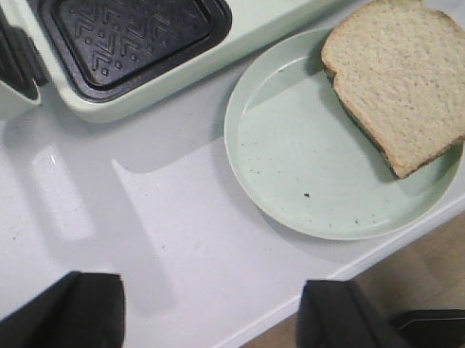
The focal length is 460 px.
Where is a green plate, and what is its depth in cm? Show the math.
Pixel: (305, 164)
Edge pixels: (245, 74), (410, 222)
Size in the image = √((410 − 245)² + (222 − 74)²) = 222 px
Actual size ≈ 17.7 cm
Distance from the camera = focal length × actual size ÷ size in the image = 460 × 17.7 ÷ 222 = 36.7 cm
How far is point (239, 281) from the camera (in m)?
0.363
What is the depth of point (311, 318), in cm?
10.2
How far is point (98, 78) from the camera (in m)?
0.359
